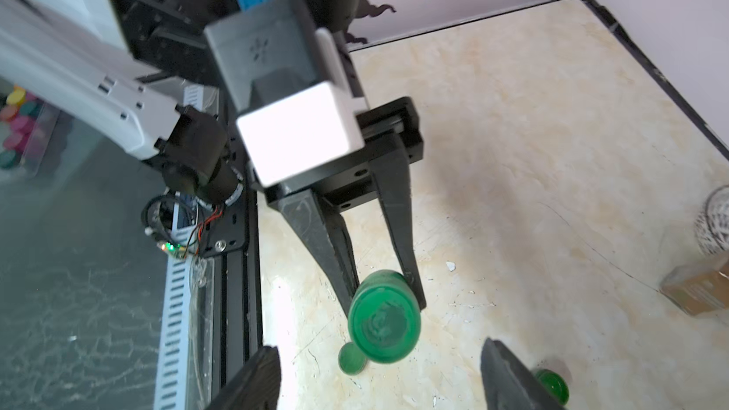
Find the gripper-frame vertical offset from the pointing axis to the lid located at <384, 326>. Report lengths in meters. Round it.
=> 0.02 m down
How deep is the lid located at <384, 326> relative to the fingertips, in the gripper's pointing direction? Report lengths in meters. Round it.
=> 0.03 m
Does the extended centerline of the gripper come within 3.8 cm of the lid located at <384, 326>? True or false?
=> True
